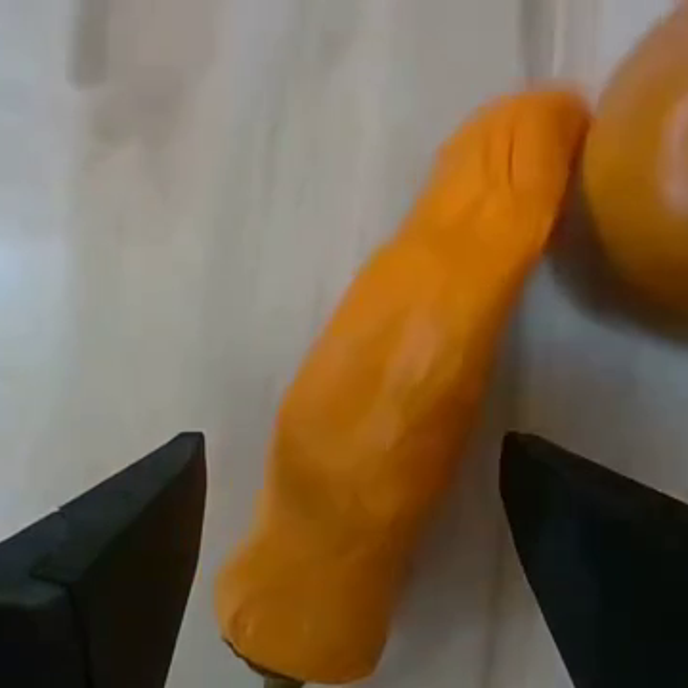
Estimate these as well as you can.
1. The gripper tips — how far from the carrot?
1.3 centimeters
